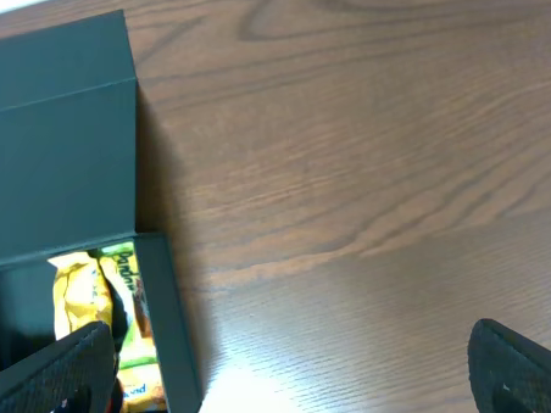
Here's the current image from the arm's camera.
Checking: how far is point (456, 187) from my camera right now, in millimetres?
about 398 millimetres
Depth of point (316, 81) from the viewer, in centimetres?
about 41.0 centimetres
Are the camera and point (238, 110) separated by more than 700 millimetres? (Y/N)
N
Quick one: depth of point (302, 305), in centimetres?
about 40.3 centimetres
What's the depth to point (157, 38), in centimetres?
about 42.0 centimetres
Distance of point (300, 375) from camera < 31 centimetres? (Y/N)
N
